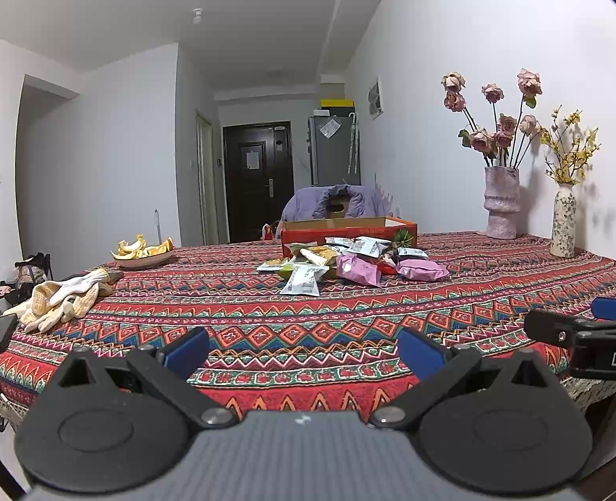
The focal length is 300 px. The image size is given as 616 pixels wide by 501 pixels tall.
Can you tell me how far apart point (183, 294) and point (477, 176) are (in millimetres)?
1241

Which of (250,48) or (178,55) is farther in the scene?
(250,48)

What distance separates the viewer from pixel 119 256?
2.175 ft

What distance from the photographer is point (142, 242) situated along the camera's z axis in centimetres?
71.4

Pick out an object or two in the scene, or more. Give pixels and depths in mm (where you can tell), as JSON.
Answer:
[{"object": "yellow box", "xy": [336, 102], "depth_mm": 3253}, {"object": "snack packets", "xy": [347, 262], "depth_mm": 486}, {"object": "red box", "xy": [347, 231]}, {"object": "white ceiling", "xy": [248, 32], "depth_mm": 2511}]

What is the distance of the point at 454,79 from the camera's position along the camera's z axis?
71.5cm

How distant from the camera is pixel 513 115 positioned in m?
0.81

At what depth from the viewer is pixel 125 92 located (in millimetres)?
2478

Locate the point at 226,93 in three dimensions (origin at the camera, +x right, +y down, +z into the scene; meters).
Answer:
(-1.320, -2.584, 4.252)

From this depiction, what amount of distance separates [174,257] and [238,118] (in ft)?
15.03

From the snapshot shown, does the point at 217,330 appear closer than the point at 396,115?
Yes

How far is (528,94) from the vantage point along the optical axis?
0.55 m

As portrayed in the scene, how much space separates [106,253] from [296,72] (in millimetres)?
3496

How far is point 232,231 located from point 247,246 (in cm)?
435.0

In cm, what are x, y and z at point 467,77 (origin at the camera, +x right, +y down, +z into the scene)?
(72.5, -78.5, 103.1)

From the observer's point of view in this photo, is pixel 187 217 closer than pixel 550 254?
No

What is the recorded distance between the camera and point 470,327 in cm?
29.5

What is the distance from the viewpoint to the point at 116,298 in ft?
1.46
